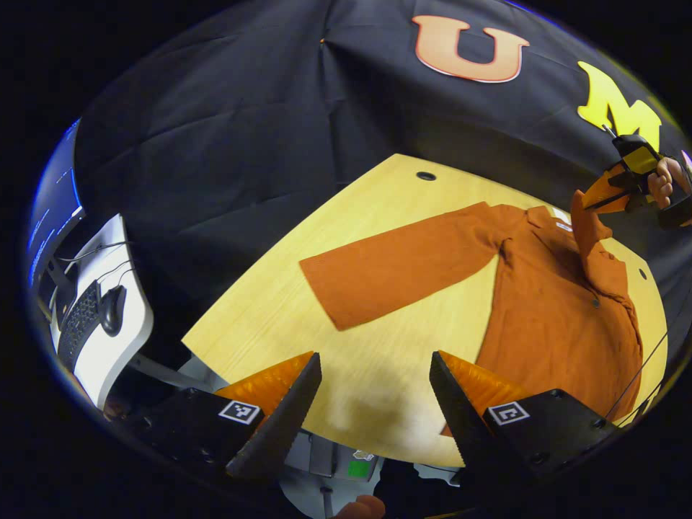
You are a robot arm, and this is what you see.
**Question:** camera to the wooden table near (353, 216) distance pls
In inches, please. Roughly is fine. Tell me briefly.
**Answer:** 15 inches, roughly.

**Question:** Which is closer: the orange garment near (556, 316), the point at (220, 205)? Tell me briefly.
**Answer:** Pretty sure it's the orange garment near (556, 316).

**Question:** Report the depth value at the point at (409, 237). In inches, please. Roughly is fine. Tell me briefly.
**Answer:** Depth: 14 inches.

